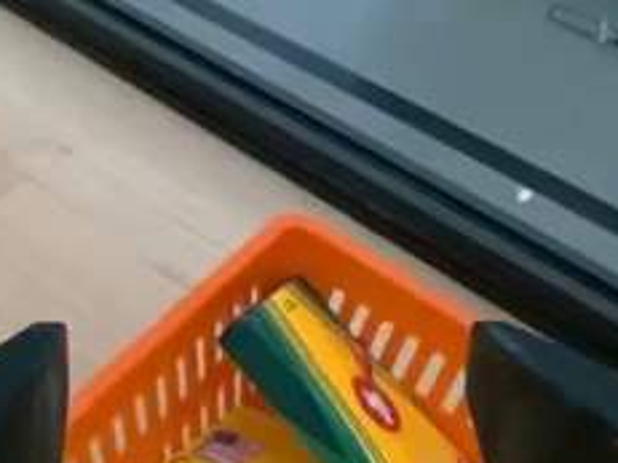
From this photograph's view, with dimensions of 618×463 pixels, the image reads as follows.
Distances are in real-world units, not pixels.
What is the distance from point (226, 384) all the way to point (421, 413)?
1.88 inches

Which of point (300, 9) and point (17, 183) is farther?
point (300, 9)

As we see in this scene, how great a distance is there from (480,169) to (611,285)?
1435mm

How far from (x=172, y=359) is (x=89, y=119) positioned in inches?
6.06

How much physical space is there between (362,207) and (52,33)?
15.2cm

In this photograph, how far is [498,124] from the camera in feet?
5.897

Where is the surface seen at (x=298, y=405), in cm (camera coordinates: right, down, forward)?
(-0.3, 3.7, 18.7)

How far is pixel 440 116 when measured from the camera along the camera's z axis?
70.54 inches

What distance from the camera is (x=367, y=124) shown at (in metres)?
1.737

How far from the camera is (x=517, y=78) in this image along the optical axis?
192.2 centimetres

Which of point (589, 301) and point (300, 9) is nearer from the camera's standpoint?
point (589, 301)

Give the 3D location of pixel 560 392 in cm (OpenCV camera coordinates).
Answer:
(2.4, 1.6, 8.9)

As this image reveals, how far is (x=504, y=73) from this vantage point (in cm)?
193.2

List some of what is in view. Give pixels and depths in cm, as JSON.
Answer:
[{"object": "orange tray", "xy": [207, 365], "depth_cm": 20.5}]

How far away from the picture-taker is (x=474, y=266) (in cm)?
28.4

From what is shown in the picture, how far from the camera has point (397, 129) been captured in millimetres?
1736

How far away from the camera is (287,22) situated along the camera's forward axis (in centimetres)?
195.4

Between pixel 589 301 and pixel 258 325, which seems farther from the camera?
pixel 589 301
